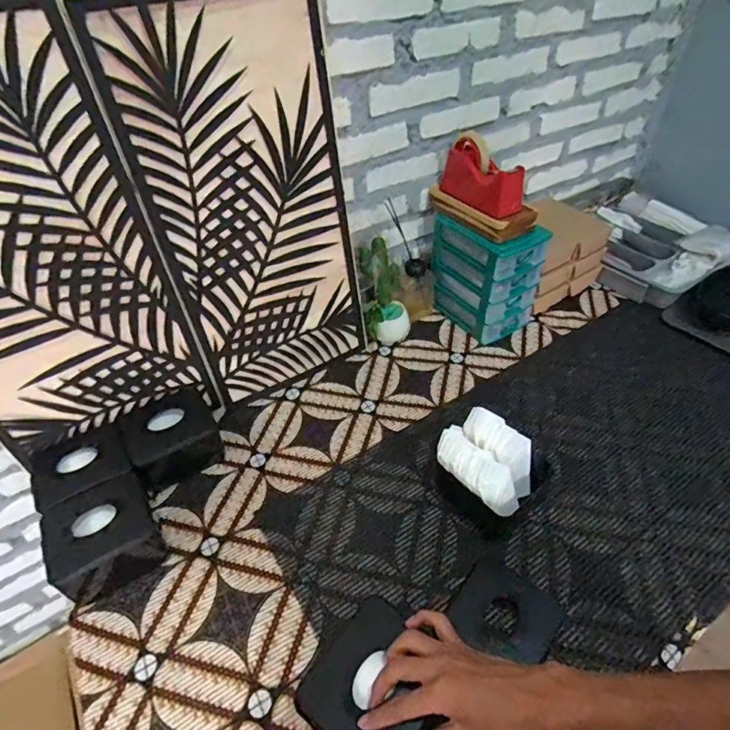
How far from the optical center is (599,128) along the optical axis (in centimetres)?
109.8

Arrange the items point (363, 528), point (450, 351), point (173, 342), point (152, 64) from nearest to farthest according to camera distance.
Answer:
point (152, 64)
point (363, 528)
point (173, 342)
point (450, 351)

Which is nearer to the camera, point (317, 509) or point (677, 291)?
point (317, 509)

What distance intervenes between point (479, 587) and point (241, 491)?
0.373 meters

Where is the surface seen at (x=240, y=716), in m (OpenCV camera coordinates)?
(-0.137, 0.388, 0.509)

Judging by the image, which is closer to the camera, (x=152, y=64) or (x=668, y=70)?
(x=152, y=64)

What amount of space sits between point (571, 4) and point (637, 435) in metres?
0.760

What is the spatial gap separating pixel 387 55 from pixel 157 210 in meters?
0.423

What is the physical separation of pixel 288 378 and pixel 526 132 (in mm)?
701

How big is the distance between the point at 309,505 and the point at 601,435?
0.486m

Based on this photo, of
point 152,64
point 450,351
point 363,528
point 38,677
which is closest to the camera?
point 152,64

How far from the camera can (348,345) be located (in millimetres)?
913

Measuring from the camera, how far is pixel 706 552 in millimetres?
606

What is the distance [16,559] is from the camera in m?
0.874

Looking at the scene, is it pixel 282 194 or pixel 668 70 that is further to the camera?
pixel 668 70

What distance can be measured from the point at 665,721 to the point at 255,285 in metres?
0.704

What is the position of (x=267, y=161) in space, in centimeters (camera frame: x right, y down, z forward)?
(-14.1, -29.5, 67.0)

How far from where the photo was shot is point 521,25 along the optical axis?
0.794 metres

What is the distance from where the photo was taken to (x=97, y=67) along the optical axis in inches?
20.44

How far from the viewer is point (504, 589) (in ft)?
1.915

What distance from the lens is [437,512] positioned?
0.666 meters

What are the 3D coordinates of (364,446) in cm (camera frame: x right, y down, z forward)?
(-0.1, 13.7, 77.3)

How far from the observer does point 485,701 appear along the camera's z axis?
0.387m
